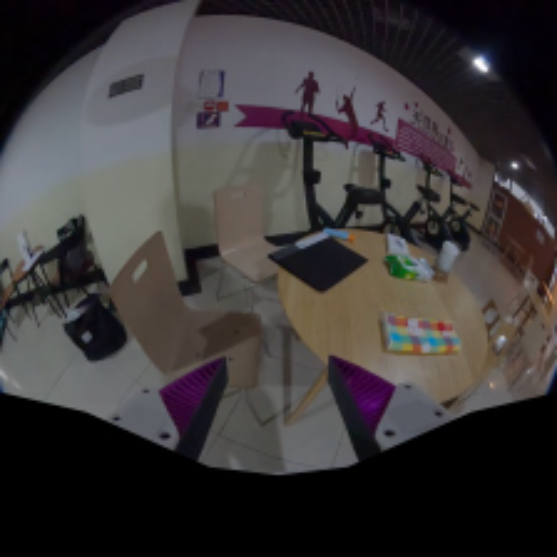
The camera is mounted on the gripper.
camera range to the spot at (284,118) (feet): 4.6
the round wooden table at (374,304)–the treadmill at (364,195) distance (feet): 2.9
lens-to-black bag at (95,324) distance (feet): 3.2
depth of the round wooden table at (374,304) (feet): 2.0
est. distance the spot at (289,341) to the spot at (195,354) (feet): 2.5
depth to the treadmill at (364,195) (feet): 4.0
